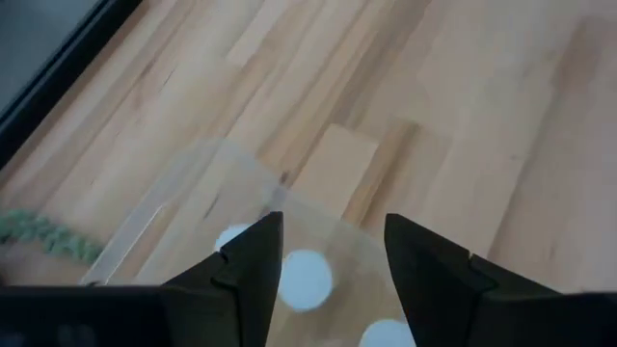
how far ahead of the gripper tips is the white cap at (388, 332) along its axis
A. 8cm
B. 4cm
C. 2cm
B
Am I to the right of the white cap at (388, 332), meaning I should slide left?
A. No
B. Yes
A
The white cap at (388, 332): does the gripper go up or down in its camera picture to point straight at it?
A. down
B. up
A
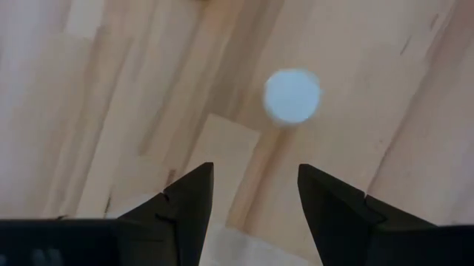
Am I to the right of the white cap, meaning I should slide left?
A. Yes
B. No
B
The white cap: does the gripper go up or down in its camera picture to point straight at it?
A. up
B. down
A
